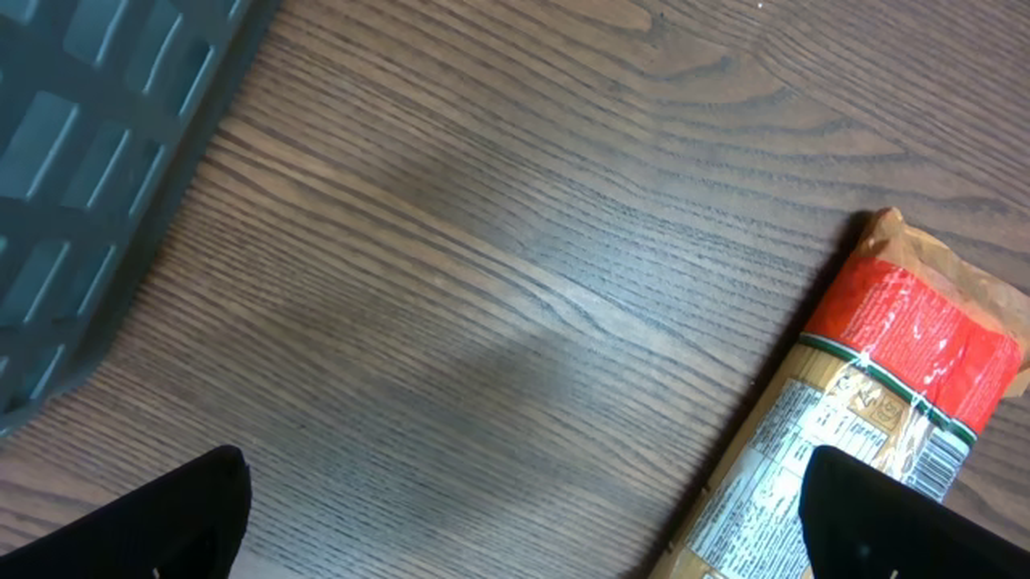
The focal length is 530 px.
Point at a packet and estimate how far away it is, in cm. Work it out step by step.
Position in the image: (906, 361)
Endpoints: (767, 389), (942, 500)
Apparent span = √((942 − 767)² + (500 − 389)²) = 207 px
Real span ≈ 8.0 cm
Depth = focal length × real span / apparent span = 530 × 8.0 / 207 = 20.5 cm
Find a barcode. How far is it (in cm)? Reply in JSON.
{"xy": [942, 455], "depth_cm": 20.7}
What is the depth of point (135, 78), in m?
0.14
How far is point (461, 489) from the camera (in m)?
0.22
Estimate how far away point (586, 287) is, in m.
0.23
